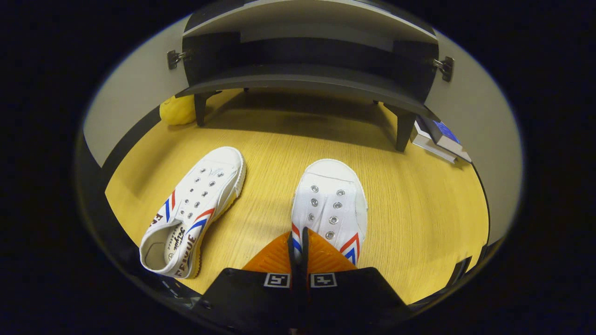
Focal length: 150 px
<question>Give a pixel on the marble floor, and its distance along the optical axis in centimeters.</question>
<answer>Not found.</answer>
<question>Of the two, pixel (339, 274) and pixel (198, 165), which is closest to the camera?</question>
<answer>Pixel (339, 274).</answer>
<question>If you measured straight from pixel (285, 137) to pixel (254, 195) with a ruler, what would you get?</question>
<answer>~13.6 centimetres.</answer>
